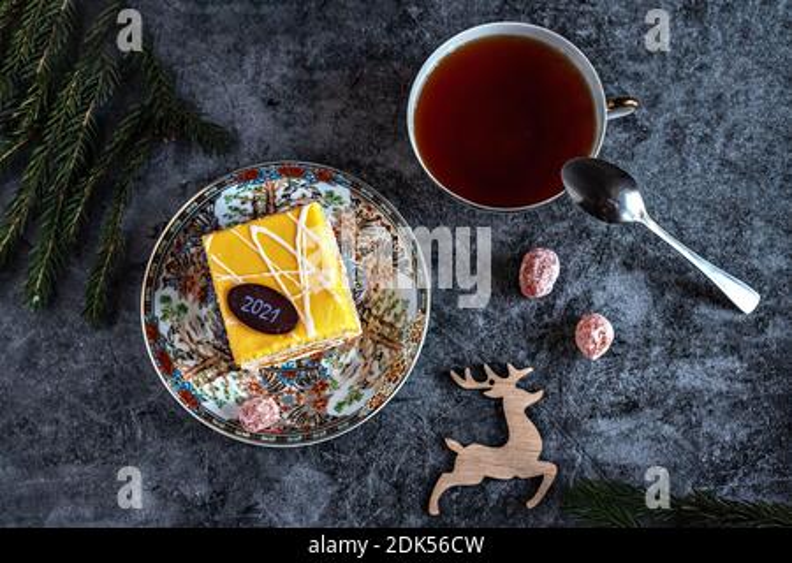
Checking: how far is the slice of cake from my camera right now in centimeters? Round it.
86 cm from the camera.
Quick one: depth of the silver teaspoon in centimeters? Round it.
Somewhere near 87 cm.
How far into the scene is the wooden reindeer figurine, counting from the camera in centimeters? Round it.
I'd say 89 cm.
If you stretched a string from the white teacup at (534, 34) straight to the wooden reindeer figurine at (507, 453), how long would it be in centimeters? Round it.
Close to 24 cm.
I want to know how far the decorated ceramic plate is from the camera. (Unit: centimeters) Round it.
88 cm from the camera.
How far is point (314, 196) to point (370, 282) in centimeters? Round it.
Looks like 6 cm.
the depth at the white teacup in centimeters? Round it.
It's 86 cm away.
What distance is point (328, 285) from the camera at in centimeters? Round it.
Somewhere near 86 cm.
